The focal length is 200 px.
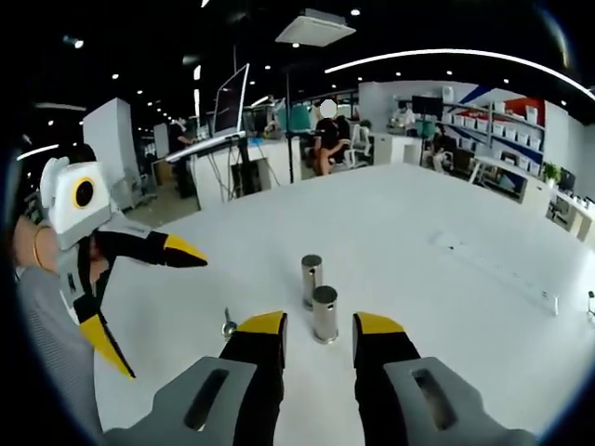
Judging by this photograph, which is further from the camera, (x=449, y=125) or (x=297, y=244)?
(x=449, y=125)

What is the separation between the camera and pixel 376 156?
123.00 inches

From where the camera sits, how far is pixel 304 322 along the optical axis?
18.9 centimetres

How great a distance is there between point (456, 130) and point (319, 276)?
202.38 inches

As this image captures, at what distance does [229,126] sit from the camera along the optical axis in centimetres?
57.8

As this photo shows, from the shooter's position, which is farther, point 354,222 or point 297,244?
point 354,222

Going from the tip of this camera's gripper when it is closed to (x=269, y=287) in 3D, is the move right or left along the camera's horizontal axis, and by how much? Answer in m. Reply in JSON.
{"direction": "left", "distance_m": 0.055}

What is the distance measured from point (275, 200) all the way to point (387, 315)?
1.257 feet

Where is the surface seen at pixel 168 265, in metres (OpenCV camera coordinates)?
(-0.142, 0.038, 0.159)

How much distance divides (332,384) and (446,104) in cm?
546.3

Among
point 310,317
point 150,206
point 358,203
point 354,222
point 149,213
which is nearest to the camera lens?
point 310,317

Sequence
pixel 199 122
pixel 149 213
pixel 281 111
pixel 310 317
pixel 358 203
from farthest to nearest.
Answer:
pixel 199 122 > pixel 149 213 > pixel 281 111 > pixel 358 203 > pixel 310 317

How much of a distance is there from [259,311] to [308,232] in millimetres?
175

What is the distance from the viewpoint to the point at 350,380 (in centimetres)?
12.9

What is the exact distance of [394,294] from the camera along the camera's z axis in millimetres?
211

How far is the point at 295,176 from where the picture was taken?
2115mm

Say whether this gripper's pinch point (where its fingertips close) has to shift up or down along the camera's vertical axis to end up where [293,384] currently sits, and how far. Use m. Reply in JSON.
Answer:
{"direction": "down", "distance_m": 0.072}

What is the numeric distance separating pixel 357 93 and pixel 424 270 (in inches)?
240.32

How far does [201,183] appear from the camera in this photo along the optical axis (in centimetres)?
171.2

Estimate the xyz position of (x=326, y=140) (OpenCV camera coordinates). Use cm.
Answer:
(18.5, -94.6, 200.8)

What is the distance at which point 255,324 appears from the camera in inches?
3.52

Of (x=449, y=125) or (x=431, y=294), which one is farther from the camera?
(x=449, y=125)

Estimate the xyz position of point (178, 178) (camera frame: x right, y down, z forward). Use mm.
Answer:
(-2429, -903, 3009)

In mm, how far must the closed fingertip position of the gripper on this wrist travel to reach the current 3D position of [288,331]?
74

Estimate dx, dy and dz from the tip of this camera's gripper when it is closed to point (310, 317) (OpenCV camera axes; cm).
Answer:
(-0.3, 3.3, 6.9)

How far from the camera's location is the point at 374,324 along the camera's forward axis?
3.19 inches

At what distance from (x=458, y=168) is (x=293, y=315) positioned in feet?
14.56
